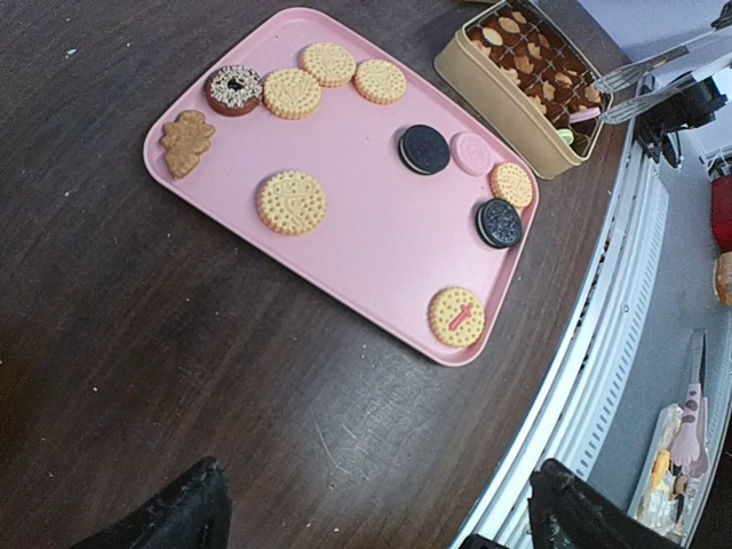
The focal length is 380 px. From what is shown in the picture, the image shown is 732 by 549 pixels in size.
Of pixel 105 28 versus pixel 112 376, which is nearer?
pixel 112 376

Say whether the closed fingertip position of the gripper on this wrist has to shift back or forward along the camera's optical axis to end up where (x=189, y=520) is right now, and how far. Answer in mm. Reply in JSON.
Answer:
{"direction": "back", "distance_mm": 22}

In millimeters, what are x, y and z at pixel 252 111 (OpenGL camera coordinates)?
(-97, 137, -270)

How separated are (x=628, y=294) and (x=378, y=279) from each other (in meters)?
0.336

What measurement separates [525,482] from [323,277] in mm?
266

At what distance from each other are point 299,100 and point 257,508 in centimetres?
30.7

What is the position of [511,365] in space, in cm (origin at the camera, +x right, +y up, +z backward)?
(12.2, -7.1, -32.7)

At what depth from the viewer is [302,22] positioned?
30.1 cm

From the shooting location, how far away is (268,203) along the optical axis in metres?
0.256

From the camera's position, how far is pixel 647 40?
545 mm

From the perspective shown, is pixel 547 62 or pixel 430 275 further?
pixel 547 62

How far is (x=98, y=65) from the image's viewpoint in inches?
9.02

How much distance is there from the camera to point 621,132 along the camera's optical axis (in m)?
0.481

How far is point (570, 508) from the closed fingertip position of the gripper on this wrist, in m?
0.049

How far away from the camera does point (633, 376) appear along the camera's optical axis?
39.3 centimetres

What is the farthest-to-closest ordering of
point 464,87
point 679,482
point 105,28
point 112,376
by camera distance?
point 679,482 > point 464,87 > point 105,28 > point 112,376

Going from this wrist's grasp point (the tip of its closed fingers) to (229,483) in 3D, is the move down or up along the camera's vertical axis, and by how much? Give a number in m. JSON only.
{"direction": "down", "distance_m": 0.082}

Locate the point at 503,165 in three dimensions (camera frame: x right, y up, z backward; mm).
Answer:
(123, 116, -345)

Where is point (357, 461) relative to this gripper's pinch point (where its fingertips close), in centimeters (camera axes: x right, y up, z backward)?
(-1.5, -7.5, -17.0)

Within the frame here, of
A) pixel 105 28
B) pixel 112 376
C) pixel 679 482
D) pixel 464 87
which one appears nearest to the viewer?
pixel 112 376

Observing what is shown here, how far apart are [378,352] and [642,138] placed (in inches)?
21.97

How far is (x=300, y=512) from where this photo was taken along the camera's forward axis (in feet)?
0.791

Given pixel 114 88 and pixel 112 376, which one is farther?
pixel 114 88

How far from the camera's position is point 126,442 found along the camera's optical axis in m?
0.207

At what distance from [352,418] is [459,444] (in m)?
0.097

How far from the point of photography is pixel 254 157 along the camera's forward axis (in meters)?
0.266

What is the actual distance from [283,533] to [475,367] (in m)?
0.202
